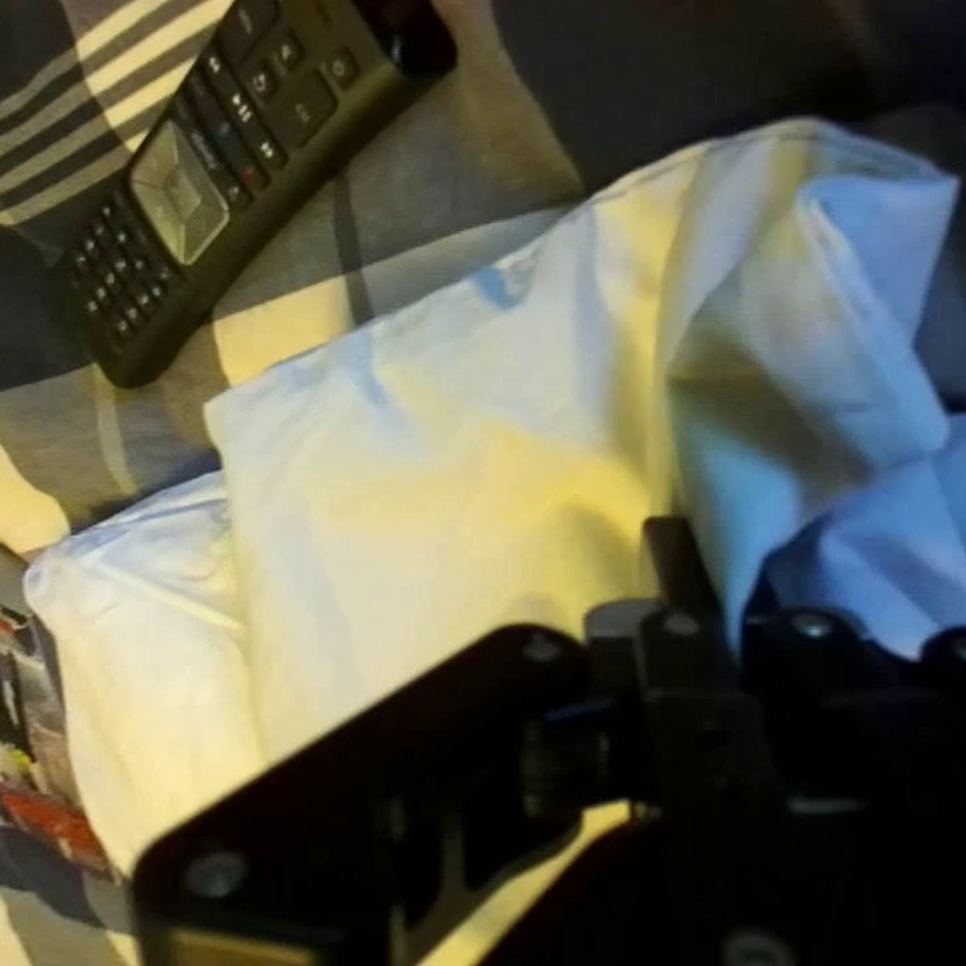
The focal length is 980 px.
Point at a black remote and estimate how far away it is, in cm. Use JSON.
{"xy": [313, 69], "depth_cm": 25.6}
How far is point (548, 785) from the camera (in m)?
0.122
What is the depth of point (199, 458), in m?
0.375
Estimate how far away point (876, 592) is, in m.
0.162
